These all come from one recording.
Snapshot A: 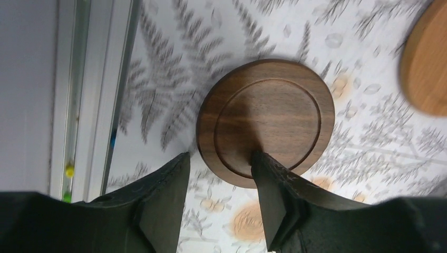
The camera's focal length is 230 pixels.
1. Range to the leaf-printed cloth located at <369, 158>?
0.173 metres
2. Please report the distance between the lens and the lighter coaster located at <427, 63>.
0.138 metres
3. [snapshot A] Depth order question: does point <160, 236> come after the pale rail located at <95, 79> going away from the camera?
no
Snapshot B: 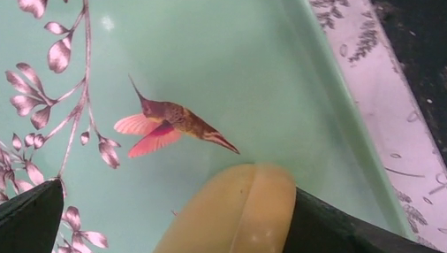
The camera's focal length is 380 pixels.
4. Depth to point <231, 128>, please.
0.199 metres
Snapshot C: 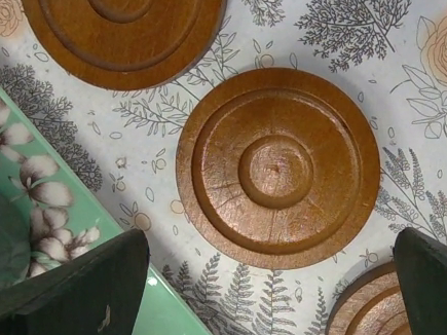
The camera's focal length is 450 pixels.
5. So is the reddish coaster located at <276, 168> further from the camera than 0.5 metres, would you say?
no
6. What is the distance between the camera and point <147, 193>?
0.265 metres
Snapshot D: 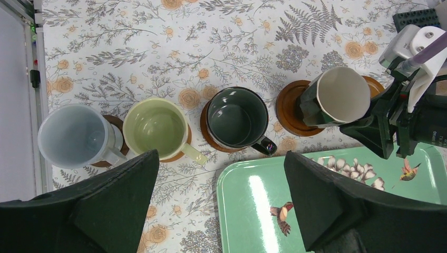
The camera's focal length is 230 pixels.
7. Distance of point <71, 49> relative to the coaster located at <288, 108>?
0.417 metres
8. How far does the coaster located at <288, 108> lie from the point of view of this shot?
0.427 metres
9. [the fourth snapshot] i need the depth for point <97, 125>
0.347 metres
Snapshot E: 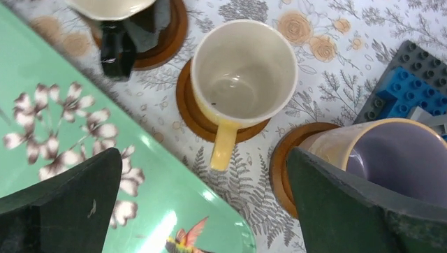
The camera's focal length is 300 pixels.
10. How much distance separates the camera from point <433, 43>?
0.368 metres
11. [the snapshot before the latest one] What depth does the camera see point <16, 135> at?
0.383 metres
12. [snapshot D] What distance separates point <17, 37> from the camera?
0.419 metres
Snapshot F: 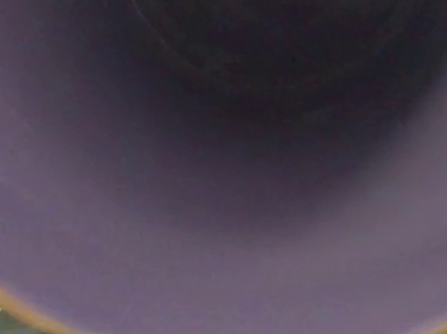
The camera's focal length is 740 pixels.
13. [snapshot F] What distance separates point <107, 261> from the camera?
0.090 metres
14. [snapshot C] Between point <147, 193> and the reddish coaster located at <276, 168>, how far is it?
0.079 metres
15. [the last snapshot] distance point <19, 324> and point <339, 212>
0.041 metres
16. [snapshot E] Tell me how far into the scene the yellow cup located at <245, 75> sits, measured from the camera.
0.325 metres
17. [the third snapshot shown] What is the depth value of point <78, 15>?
0.245 metres
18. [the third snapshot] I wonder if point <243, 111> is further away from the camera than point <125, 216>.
no
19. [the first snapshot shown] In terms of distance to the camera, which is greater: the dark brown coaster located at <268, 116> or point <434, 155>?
point <434, 155>
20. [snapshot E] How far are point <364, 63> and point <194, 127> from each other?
0.210 metres
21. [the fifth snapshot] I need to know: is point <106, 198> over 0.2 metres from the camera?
no
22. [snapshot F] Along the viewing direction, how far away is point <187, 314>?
0.085 metres
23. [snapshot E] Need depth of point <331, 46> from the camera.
0.355 metres
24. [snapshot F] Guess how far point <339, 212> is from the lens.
0.094 metres
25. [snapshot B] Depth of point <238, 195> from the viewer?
0.175 metres
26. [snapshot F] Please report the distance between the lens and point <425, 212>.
0.087 metres
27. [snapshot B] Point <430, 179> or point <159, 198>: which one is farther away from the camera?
point <159, 198>
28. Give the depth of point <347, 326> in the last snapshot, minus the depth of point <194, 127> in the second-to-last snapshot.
-0.238 metres
